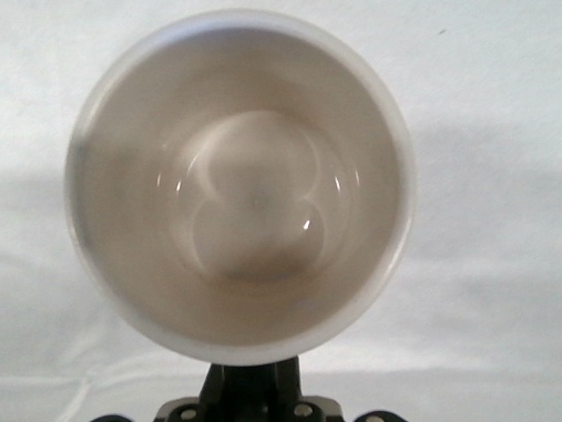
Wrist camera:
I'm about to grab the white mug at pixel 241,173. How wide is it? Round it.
10 cm
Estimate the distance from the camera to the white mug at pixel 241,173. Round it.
19 cm
